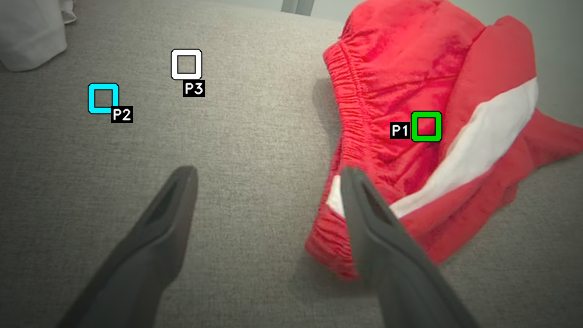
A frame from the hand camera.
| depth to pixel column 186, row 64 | 27.4 cm |
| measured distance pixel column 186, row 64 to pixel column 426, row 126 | 18.0 cm |
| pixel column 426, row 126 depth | 22.6 cm |
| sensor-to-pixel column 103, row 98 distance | 22.3 cm |
